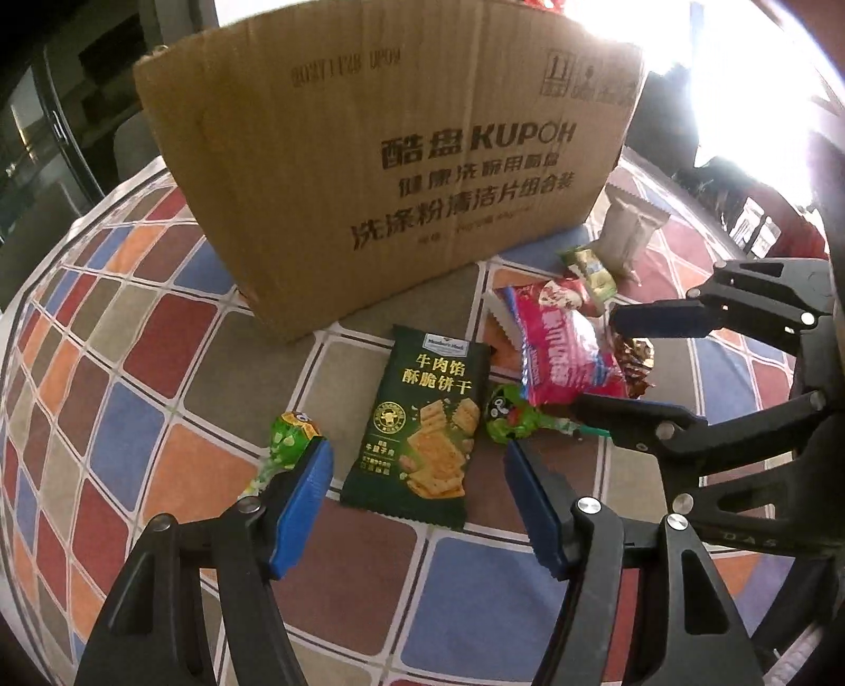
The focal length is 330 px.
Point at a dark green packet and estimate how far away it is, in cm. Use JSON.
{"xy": [409, 470], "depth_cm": 12.5}
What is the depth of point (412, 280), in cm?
17.1
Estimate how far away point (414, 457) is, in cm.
12.6
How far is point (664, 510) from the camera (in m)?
0.118
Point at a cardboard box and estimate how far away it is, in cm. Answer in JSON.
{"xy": [350, 151], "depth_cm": 8.9}
